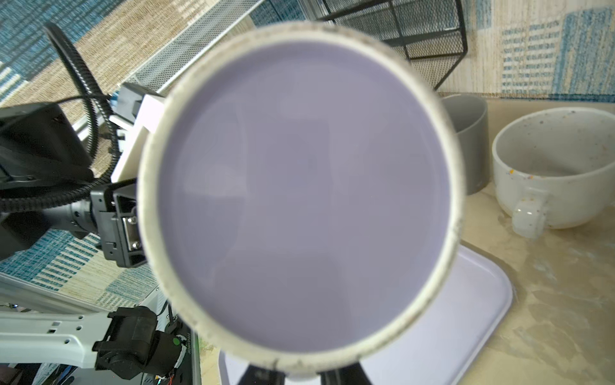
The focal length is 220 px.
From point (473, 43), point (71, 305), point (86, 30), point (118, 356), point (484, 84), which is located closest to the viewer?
point (118, 356)

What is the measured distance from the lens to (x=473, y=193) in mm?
313

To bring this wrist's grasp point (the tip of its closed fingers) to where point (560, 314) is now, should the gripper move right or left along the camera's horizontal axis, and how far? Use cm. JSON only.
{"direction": "right", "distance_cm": 24.3}

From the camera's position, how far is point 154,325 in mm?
403

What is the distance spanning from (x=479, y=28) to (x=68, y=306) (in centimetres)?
111.0

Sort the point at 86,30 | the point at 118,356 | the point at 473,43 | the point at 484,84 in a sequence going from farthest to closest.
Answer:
the point at 86,30 → the point at 484,84 → the point at 473,43 → the point at 118,356

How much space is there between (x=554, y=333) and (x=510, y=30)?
39.2cm

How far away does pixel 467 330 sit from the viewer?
230 millimetres

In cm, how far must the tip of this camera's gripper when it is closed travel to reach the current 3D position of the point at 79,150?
27.2

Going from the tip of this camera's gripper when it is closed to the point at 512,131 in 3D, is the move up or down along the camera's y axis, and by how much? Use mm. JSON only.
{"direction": "up", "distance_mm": 112}

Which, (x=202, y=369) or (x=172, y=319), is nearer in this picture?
(x=202, y=369)

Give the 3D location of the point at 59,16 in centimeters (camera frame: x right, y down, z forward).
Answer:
(-48.5, -32.1, 42.9)

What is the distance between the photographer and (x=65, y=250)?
56.2 cm

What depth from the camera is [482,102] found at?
257 mm

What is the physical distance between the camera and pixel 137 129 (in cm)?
19.6

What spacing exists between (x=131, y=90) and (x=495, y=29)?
1.690 feet

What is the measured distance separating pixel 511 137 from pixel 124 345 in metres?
0.612

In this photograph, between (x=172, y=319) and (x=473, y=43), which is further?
(x=172, y=319)

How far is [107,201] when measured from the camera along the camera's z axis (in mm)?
181

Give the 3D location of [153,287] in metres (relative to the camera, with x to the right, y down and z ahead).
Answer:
(-0.487, 0.297, 0.700)

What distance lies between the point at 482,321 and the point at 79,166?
0.441 m

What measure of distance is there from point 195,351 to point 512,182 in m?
0.562

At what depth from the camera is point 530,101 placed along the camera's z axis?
0.352 meters

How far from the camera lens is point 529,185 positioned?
0.674 feet

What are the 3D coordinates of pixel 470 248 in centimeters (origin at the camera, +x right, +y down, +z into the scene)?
(21.2, 7.0, 27.5)

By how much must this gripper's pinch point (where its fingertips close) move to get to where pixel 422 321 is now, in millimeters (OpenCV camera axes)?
(141, 96, 162)

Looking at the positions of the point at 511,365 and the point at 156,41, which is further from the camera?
the point at 156,41
